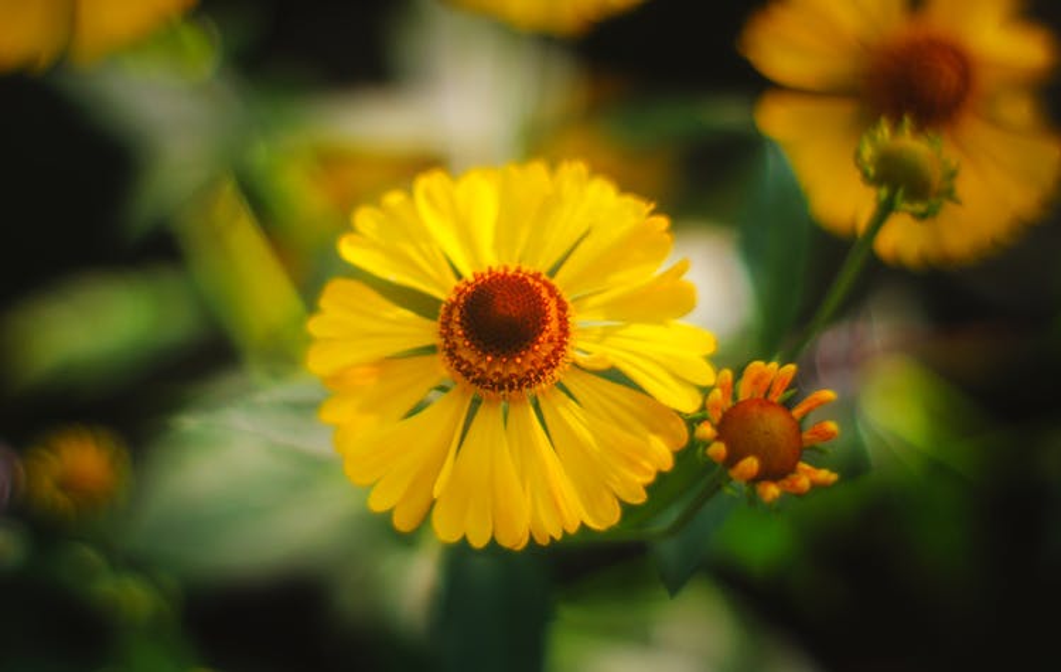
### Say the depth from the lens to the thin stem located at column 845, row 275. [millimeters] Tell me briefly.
172 millimetres.

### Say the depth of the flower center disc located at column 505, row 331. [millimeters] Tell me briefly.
175 millimetres.

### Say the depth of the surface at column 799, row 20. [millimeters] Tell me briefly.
212 millimetres.

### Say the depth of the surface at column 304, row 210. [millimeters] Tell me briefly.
261 millimetres.

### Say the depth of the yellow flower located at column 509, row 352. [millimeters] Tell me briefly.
177 millimetres.

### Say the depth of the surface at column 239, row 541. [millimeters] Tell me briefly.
238 millimetres.

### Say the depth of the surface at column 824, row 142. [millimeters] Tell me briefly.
Around 217 millimetres.

